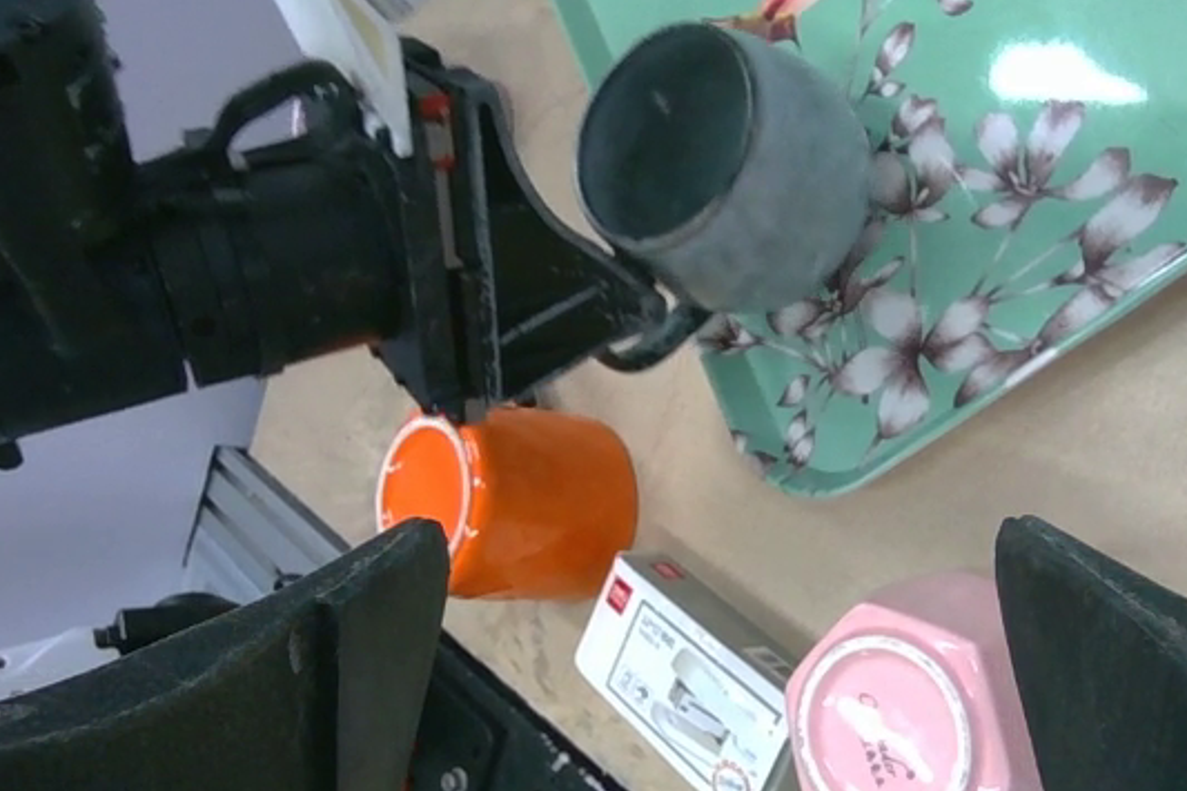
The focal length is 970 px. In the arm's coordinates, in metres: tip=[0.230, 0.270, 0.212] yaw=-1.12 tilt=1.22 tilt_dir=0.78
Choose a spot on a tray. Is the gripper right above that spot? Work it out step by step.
Tray: pixel (1116, 76)
Going straight down, the gripper lands at: (1144, 583)
Error right in the picture ~ 0.008 m (measured parallel to the ground, though from here the point appears left of the landing spot)
Error up in the picture ~ 0.165 m
Picture right, in the arm's axes = (cos(yaw), sin(yaw)) = (cos(-1.12), sin(-1.12)) = (0.436, -0.900)
Picture up, in the arm's axes = (-sin(yaw), cos(yaw)) = (0.900, 0.436)
Move = error right * picture right + error up * picture up = 0.008 * (0.436, -0.900) + 0.165 * (0.900, 0.436) = (0.152, 0.065) m
Target = tip + move = (0.230, 0.270) + (0.152, 0.065) = (0.382, 0.335) m
Distance to move = sqrt(0.152**2 + 0.065**2) = 0.165 m
Lined up (within 0.02 m)? 0.165 >= 0.02, so no
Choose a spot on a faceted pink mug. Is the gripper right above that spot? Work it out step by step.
Faceted pink mug: pixel (918, 776)
Going straight down, the gripper lands at: (1144, 583)
Error right in the picture ~ -0.020 m
Error up in the picture ~ -0.048 m
Picture right, in the arm's axes = (cos(yaw), sin(yaw)) = (cos(-1.12), sin(-1.12)) = (0.436, -0.900)
Picture up, in the arm's axes = (-sin(yaw), cos(yaw)) = (0.900, 0.436)
Move = error right * picture right + error up * picture up = -0.020 * (0.436, -0.900) + (-0.048) * (0.900, 0.436) = (-0.052, -0.003) m
Target = tip + move = (0.230, 0.270) + (-0.052, -0.003) = (0.178, 0.267) m
Distance to move = sqrt((-0.052)**2 + (-0.003)**2) = 0.052 m
Lined up (within 0.02 m)? 0.052 >= 0.02, so no
